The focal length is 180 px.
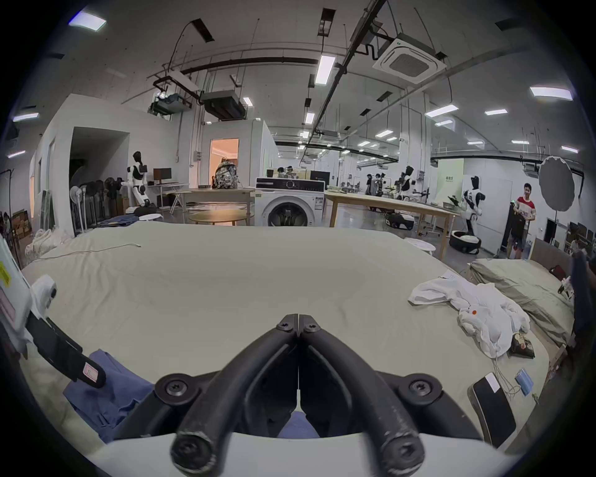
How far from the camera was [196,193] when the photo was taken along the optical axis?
1488mm

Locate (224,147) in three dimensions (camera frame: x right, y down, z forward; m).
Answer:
(-2.875, -3.526, 5.918)

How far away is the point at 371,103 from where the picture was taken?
6.38 meters

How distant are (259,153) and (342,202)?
5.36 m

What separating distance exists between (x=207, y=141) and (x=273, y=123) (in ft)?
12.12

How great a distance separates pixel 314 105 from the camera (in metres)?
7.23

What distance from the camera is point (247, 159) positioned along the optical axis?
577.5cm

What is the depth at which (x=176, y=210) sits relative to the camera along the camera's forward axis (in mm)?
4174

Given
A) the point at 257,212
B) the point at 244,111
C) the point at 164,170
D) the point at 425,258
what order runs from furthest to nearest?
the point at 244,111, the point at 164,170, the point at 257,212, the point at 425,258

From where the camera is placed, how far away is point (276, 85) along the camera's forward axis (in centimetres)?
555.0

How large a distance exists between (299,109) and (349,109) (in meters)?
2.63

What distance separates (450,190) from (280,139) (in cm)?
761.7

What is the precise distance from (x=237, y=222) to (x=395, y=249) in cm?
144.3

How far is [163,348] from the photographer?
0.20 metres

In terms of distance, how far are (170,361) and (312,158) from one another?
8502 millimetres

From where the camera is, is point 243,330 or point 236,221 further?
point 236,221

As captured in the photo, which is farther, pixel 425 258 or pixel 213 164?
pixel 213 164

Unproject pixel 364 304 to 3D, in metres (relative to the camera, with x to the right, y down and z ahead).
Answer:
(0.158, 0.155, 0.381)

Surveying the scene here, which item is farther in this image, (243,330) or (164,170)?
(164,170)

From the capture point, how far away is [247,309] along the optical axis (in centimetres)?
34.4

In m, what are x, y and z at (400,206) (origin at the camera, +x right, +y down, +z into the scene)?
(0.986, -0.310, 1.504)

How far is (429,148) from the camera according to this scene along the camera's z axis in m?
4.87

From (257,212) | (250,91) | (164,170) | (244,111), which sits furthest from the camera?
(250,91)
